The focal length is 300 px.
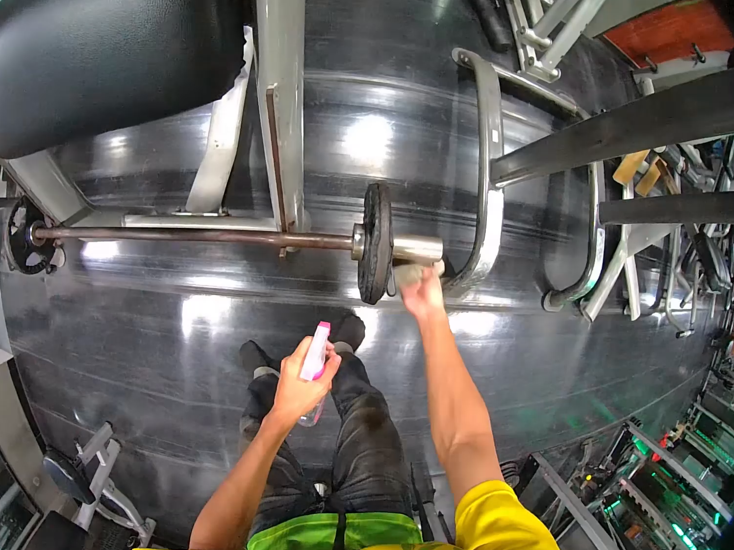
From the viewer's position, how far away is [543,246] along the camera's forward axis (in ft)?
3.964

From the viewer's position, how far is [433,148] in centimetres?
105.4

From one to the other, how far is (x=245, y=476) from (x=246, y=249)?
2.880ft

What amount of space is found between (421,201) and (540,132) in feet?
2.220

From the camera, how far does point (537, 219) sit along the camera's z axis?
3.873 ft

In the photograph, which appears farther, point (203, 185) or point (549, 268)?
point (549, 268)

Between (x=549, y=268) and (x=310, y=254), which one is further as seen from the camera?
(x=549, y=268)

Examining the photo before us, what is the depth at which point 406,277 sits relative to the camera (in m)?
0.597

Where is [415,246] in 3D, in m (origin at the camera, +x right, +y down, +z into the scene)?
(0.092, -0.054, 0.566)

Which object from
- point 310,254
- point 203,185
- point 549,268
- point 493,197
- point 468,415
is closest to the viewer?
point 468,415

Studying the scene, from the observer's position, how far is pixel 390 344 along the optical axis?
119.3 cm

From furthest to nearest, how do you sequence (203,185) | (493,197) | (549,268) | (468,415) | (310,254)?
(549,268) > (310,254) > (493,197) > (203,185) > (468,415)

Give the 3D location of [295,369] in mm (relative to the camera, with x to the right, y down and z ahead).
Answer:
(-96, 129, 389)

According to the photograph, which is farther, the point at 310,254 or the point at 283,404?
the point at 310,254

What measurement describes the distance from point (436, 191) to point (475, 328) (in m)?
0.583

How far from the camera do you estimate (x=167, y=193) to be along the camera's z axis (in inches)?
38.25

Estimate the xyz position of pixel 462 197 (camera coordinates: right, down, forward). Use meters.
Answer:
(0.372, -0.299, 1.101)

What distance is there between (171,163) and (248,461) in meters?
1.119

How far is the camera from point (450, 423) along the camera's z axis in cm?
37.5

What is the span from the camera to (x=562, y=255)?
47.92 inches

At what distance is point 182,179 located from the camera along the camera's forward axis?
96.7 centimetres

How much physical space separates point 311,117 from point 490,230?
28.77 inches

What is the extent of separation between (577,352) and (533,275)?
56.8 centimetres
